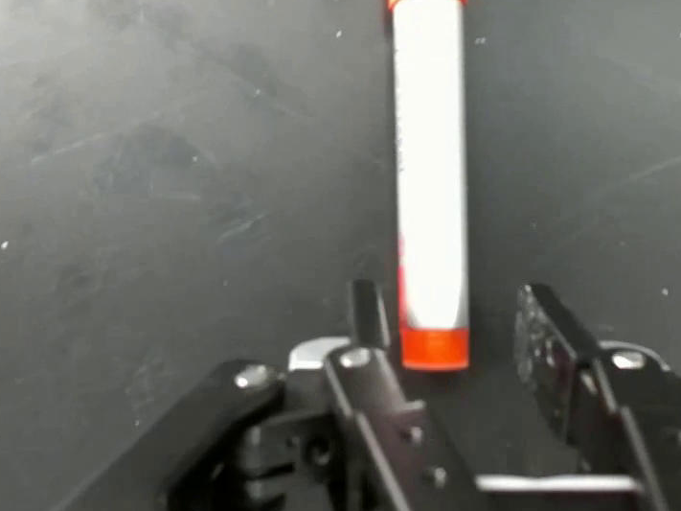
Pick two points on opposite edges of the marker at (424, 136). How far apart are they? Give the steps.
True size ≈ 1.7 cm
Edges: (395, 136), (465, 136)
Size in the image = 465 - 395 = 70 px
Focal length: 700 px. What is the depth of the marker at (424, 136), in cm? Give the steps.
Depth = focal length * true size / size in the image = 700 * 1.7 / 70 = 17.0 cm
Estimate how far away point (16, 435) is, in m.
0.176
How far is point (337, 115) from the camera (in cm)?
18.2
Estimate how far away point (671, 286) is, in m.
0.180
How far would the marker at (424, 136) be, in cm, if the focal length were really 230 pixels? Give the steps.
Depth = focal length * true size / size in the image = 230 * 1.7 / 70 = 5.6 cm
